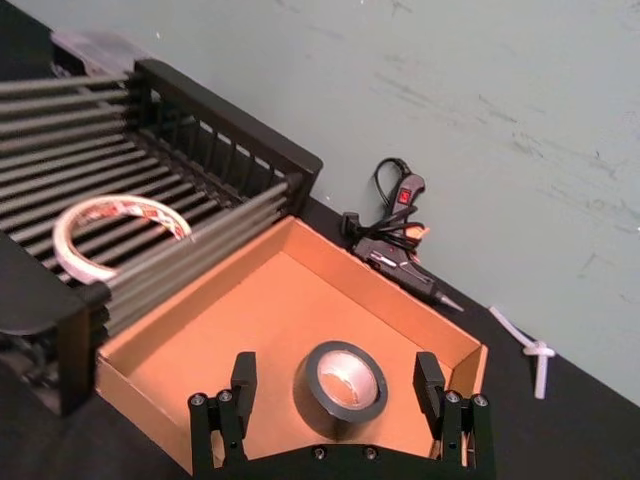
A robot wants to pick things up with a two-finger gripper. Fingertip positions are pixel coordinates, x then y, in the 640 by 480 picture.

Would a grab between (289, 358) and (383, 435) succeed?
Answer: Yes

